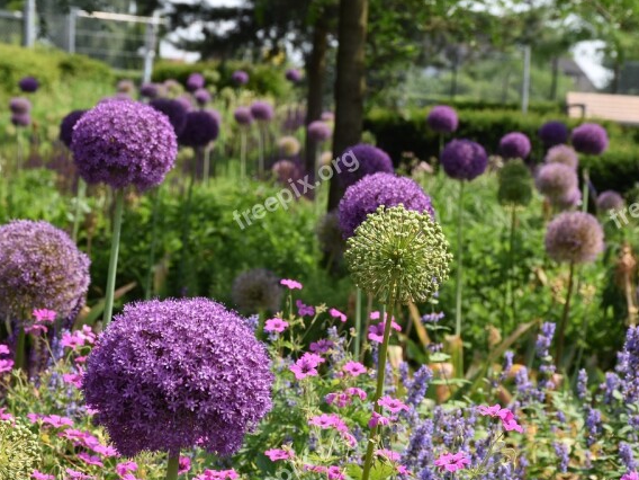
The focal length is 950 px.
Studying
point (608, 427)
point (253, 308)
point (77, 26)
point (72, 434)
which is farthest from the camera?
point (77, 26)

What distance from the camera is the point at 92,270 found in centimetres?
735

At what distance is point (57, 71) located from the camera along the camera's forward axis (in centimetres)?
2310

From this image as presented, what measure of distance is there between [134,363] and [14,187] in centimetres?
846

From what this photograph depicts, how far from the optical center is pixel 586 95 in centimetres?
2616

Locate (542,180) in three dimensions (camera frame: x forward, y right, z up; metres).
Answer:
(6.97, 1.64, 0.44)

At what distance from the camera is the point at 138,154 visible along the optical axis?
3.58m

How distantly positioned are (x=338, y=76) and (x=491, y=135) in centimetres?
953

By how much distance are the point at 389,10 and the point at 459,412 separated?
6050 mm

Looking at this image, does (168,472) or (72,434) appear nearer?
(168,472)

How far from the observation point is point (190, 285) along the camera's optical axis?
6.54 m

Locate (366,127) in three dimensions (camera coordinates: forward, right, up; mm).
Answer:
(15972, 788, 1890)

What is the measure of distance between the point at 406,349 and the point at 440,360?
1.58 m

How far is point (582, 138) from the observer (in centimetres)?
760

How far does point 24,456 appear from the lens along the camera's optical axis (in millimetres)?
2103

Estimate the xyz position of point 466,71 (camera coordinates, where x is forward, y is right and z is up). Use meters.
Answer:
(38.29, 5.95, 6.82)

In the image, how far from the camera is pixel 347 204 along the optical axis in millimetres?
3602

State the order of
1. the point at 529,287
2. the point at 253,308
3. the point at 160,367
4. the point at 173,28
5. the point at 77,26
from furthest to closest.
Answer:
the point at 77,26
the point at 173,28
the point at 529,287
the point at 253,308
the point at 160,367

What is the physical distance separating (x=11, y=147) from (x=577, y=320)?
29.2 feet

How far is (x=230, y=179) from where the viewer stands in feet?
37.2

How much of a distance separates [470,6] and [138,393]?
703 cm

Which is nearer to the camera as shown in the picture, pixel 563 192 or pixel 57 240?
pixel 57 240

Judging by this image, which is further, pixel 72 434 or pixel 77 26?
pixel 77 26
